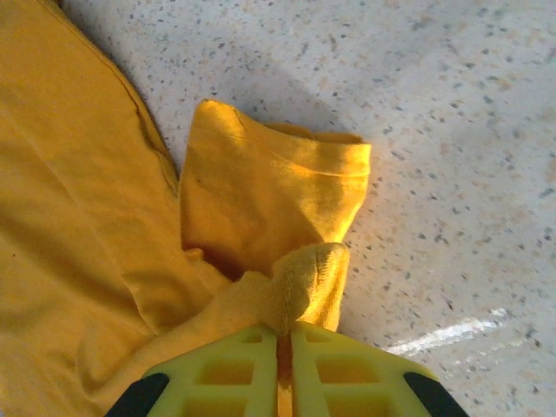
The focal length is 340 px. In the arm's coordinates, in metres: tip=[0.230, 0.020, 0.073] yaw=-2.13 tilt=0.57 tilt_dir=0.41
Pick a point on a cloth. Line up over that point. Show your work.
Cloth: at (132, 265)
Spot straight below the gripper: (353, 270)
Gap right in the picture ~ -0.131 m
Gap up in the picture ~ -0.013 m
Picture right, in the arm's axes = (cos(yaw), sin(yaw)) = (cos(-2.13), sin(-2.13)) = (-0.531, -0.848)
Picture up, in the arm's axes = (-sin(yaw), cos(yaw)) = (0.848, -0.531)
Move = gap right * picture right + gap up * picture up = -0.131 * (-0.531, -0.848) + (-0.013) * (0.848, -0.531) = (0.059, 0.118) m
Goal = tip + move = (0.230, 0.020) + (0.059, 0.118) = (0.289, 0.138) m
Length of the move = sqrt(0.059**2 + 0.118**2) = 0.132 m
Lined up before the move (within 0.02 m)? 0.132 >= 0.02, so no
